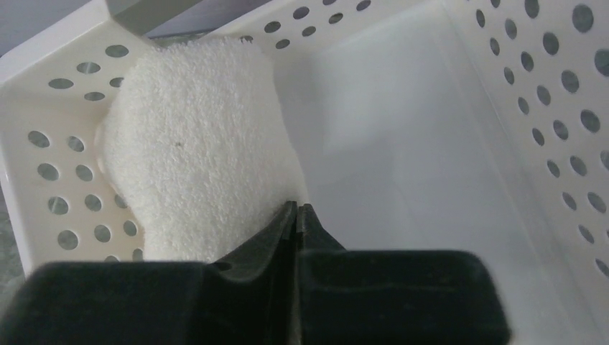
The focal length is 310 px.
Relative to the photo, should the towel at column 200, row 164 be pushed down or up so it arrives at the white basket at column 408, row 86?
up
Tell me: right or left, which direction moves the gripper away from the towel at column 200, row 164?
right
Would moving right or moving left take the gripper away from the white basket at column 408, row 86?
left
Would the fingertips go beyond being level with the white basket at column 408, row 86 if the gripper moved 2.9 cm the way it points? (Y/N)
N
